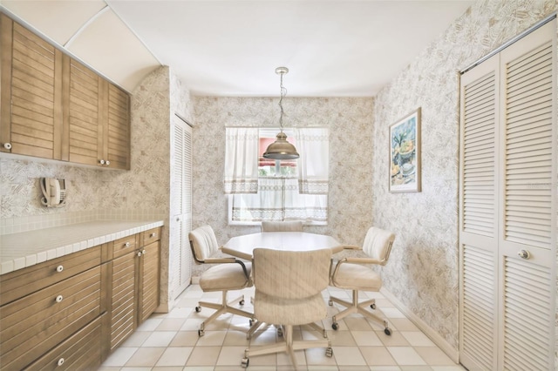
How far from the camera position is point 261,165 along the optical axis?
3682 mm

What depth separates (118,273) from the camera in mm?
1914

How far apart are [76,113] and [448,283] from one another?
3.30 metres

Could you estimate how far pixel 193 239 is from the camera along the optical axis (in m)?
2.27

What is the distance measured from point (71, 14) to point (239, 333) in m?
2.84

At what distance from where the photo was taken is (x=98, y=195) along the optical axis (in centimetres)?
265

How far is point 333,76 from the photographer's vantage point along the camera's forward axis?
9.62 ft

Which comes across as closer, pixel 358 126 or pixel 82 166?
pixel 82 166

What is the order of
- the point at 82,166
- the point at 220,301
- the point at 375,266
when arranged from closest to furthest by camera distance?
the point at 82,166
the point at 220,301
the point at 375,266

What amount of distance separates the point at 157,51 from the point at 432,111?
2.68 meters

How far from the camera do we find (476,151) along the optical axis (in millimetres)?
1743

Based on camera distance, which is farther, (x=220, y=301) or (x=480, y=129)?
(x=220, y=301)

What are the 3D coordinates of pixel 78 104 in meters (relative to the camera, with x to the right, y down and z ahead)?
(-1.64, -0.66, 2.02)

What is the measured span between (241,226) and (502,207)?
9.41 feet

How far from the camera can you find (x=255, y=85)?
10.6 ft

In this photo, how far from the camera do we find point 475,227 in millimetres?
1735

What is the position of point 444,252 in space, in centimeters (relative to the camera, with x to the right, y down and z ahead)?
(136, 56, 203)

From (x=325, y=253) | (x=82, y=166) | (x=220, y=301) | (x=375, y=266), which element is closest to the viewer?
(x=325, y=253)

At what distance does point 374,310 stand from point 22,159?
11.5 ft

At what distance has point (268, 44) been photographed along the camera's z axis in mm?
2305

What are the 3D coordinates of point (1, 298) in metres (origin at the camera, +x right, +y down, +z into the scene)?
(-1.22, 0.50, 1.08)

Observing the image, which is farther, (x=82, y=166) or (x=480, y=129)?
(x=82, y=166)

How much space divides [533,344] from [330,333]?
138cm
